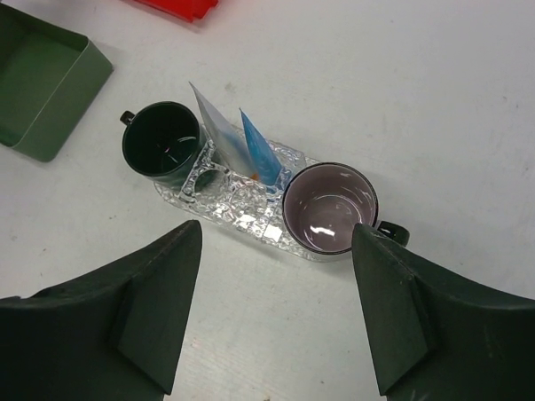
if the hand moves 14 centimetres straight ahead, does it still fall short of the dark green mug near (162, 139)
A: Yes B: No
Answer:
A
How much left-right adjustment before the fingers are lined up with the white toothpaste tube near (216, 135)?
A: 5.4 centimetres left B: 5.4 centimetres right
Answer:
A
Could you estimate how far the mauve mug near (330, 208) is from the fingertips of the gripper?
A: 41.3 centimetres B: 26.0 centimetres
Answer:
B
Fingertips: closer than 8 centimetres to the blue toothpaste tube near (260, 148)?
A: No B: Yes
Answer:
A
